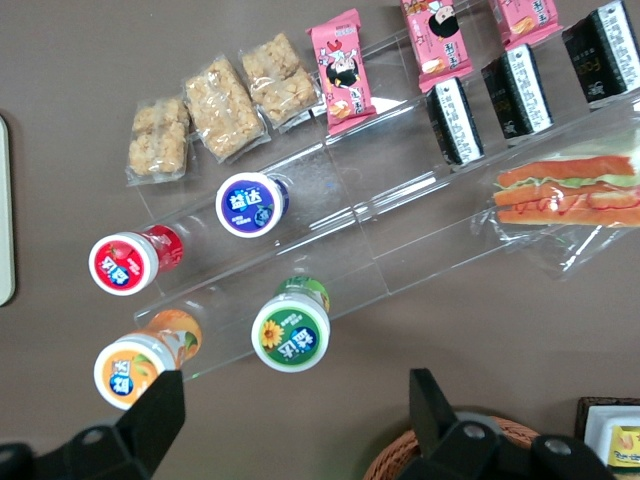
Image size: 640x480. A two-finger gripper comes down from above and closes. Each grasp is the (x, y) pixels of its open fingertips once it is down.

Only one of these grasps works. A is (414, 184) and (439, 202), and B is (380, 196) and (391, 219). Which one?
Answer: A

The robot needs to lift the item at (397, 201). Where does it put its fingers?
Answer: [[416, 180], [435, 203]]

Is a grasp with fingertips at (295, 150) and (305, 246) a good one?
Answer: No

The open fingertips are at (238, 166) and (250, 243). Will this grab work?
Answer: Yes

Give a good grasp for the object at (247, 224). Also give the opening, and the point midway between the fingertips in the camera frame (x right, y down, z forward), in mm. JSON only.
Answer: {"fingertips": [[247, 162], [264, 243]], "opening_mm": 76, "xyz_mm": [-63, -34, 354]}

